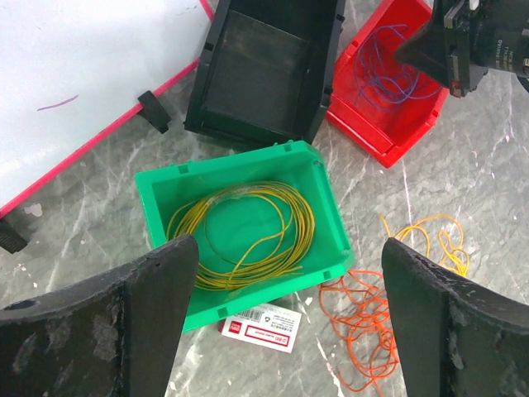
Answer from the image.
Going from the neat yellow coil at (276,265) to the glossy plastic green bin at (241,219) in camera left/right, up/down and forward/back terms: 3 cm left, 4 cm up and 0 cm forward.
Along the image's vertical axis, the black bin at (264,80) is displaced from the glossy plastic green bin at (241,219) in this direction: up.
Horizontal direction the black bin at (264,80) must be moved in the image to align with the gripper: right.
